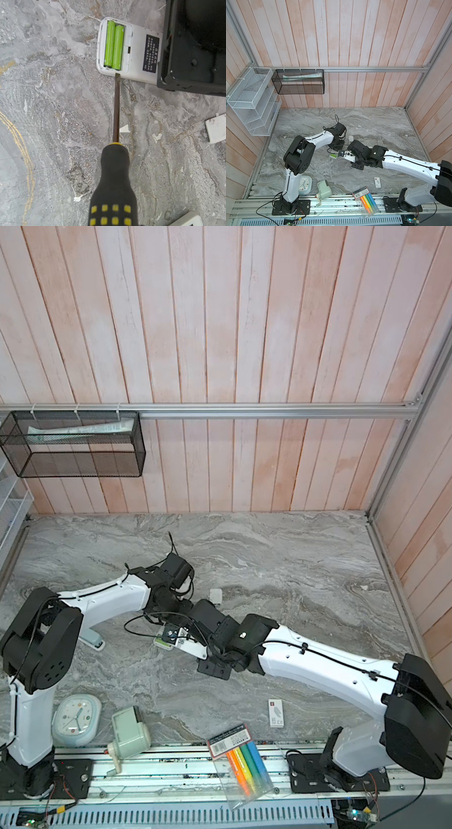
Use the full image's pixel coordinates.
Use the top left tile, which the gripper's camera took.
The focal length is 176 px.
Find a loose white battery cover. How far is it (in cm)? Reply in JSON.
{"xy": [220, 127], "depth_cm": 25.7}
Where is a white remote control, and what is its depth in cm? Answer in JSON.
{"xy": [139, 51], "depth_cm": 19.9}
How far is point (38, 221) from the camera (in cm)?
19.4
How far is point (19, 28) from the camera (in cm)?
17.5
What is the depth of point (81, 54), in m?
0.195
